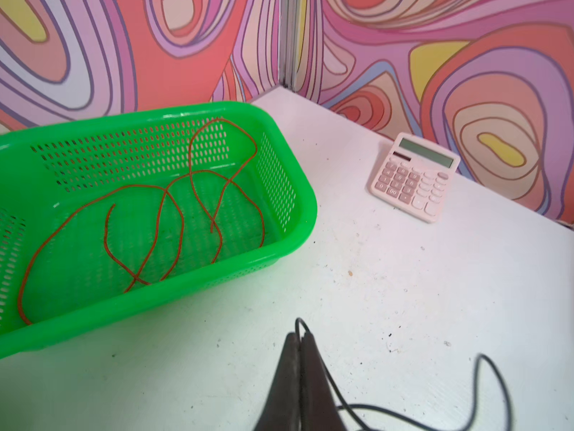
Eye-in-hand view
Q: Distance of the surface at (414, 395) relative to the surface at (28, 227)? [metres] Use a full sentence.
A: The actual distance between the surface at (28, 227) and the surface at (414, 395) is close to 0.500 m.
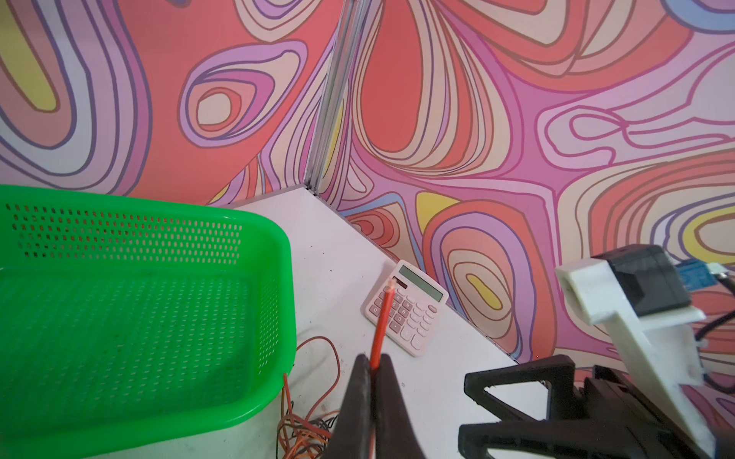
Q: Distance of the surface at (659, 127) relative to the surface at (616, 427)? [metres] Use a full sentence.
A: The actual distance between the surface at (616, 427) and the surface at (659, 127) is close to 0.418 m.
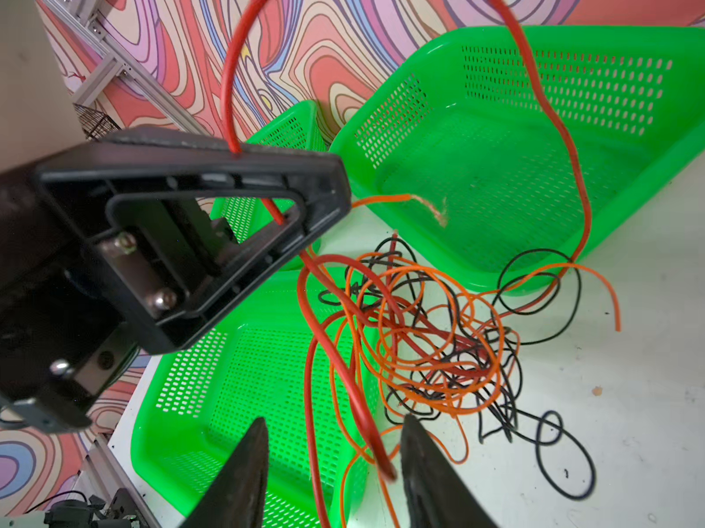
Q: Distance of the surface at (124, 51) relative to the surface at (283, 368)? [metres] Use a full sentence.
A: The actual distance between the surface at (283, 368) and the surface at (124, 51) is close to 0.773 m.
